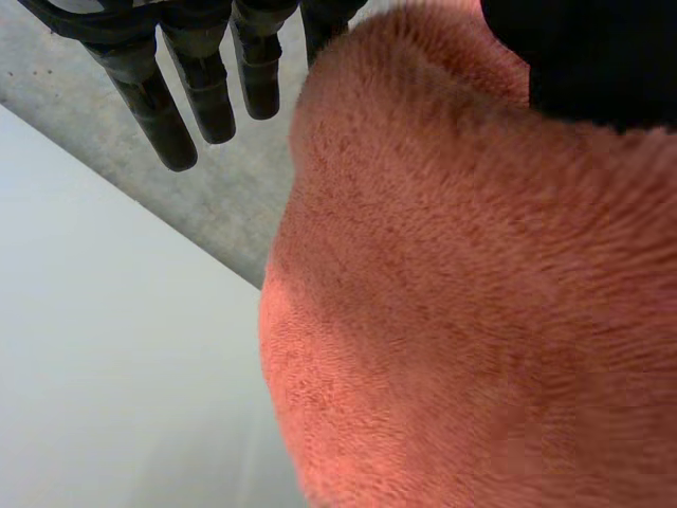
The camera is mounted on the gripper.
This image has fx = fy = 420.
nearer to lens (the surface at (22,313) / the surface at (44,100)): the surface at (22,313)
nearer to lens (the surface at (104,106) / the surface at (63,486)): the surface at (63,486)
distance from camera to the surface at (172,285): 0.521 meters
